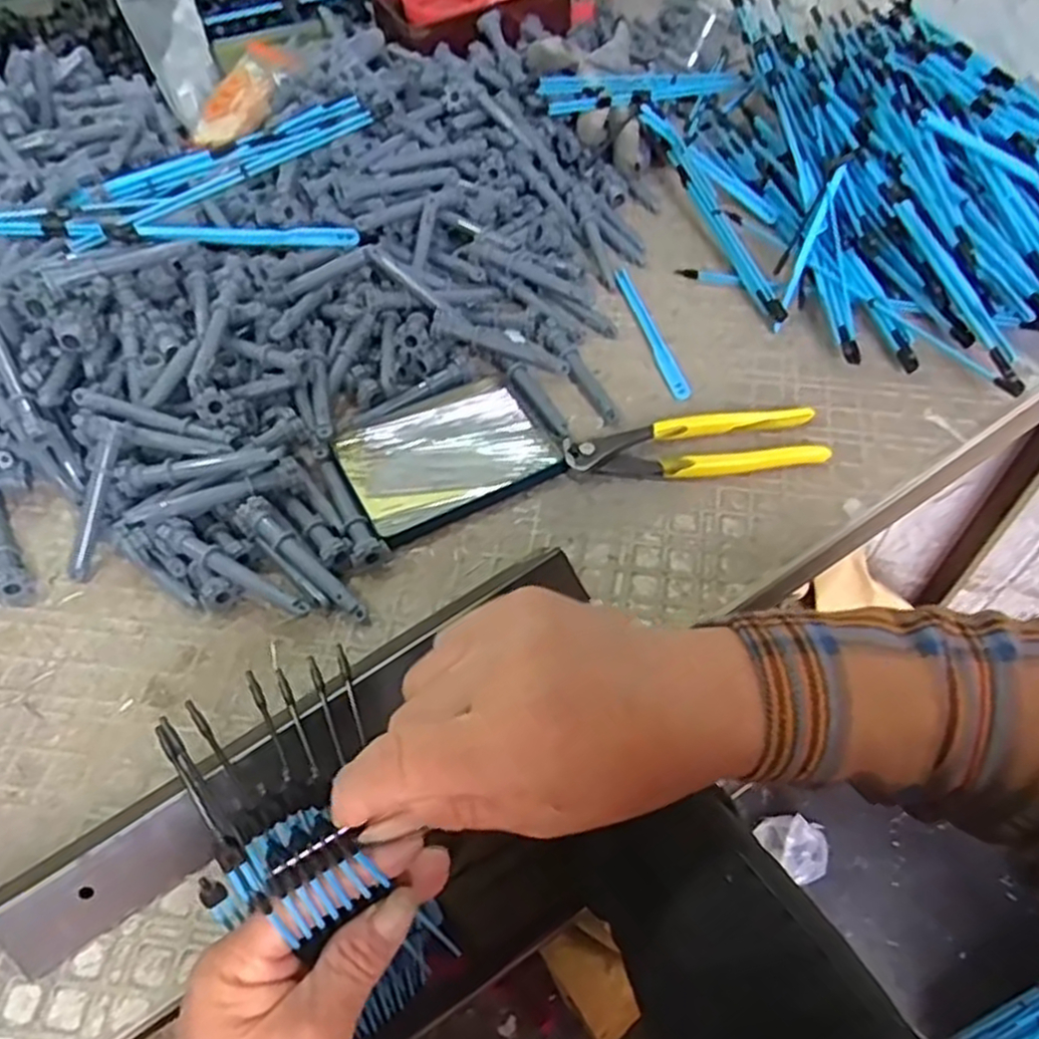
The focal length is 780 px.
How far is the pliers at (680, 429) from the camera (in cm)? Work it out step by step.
Edge pixels: (563, 450), (810, 422)
Actual span parallel to the image plane ≈ 16.0 cm
Span in pixels = √((810 − 563)² + (450 − 422)²) = 249 px
Depth = focal length × actual span / span in pixels = 780 × 16.0 / 249 = 50.1 cm
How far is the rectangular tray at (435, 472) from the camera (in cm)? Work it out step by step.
Edge pixels: (356, 496), (532, 418)
Actual span parallel to the image plane ≈ 12.6 cm
Span in pixels = √((532 − 356)² + (496 − 418)²) = 193 px
Depth = focal length × actual span / span in pixels = 780 × 12.6 / 193 = 50.9 cm
